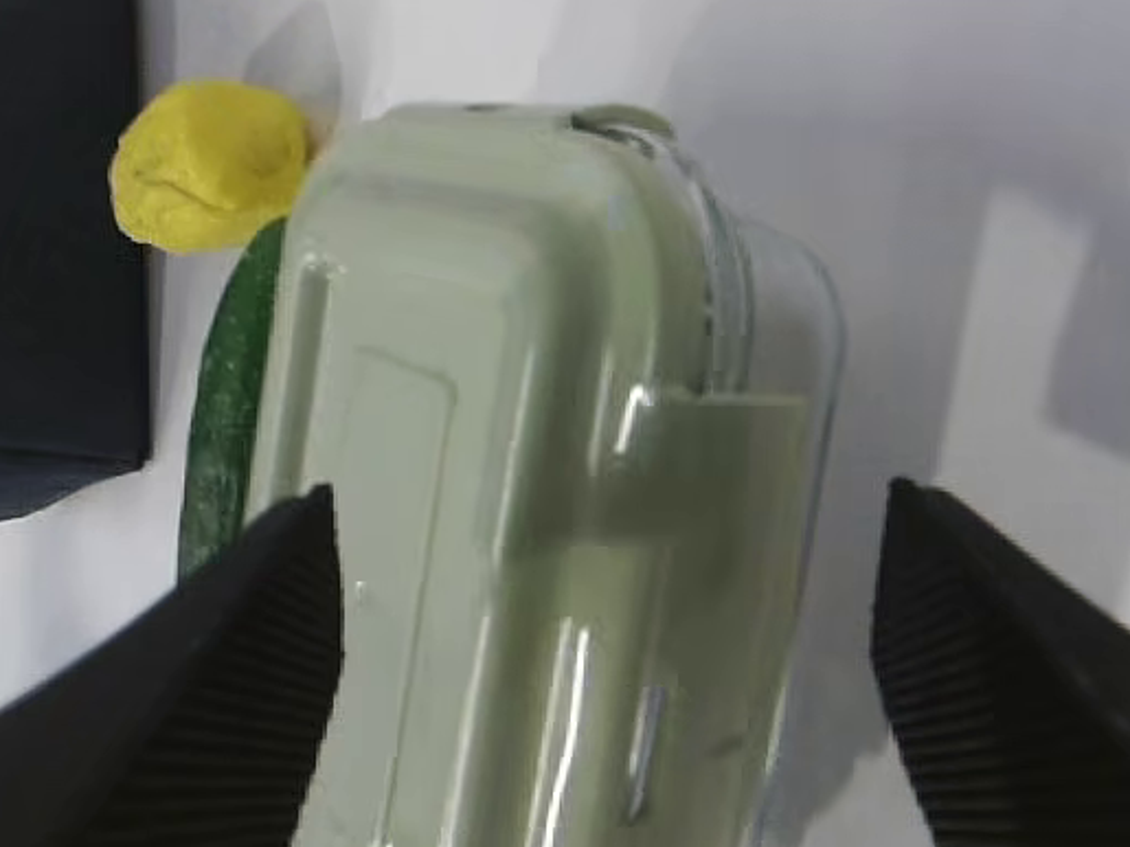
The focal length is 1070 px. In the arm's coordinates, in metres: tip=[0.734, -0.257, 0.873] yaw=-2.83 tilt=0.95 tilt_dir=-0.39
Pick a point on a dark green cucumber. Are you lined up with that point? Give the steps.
Dark green cucumber: pixel (235, 349)
Going straight down, the gripper lands at: (685, 548)
Gap right in the image ≈ -0.158 m
Gap up in the image ≈ 0.038 m
Image right, in the arm's axes = (cos(yaw), sin(yaw)) = (cos(-2.83), sin(-2.83)) = (-0.952, -0.307)
Image up, in the arm's axes = (-sin(yaw), cos(yaw)) = (0.307, -0.952)
Move = gap right × image right + gap up × image up = -0.158 × (-0.952, -0.307) + 0.038 × (0.307, -0.952) = (0.162, 0.012) m
Goal = tip + move = (0.734, -0.257) + (0.162, 0.012) = (0.896, -0.245) m
Length of the move = √(0.162² + 0.012²) = 0.162 m
Lined up (within 0.02 m)? 0.162 ≥ 0.02, so no
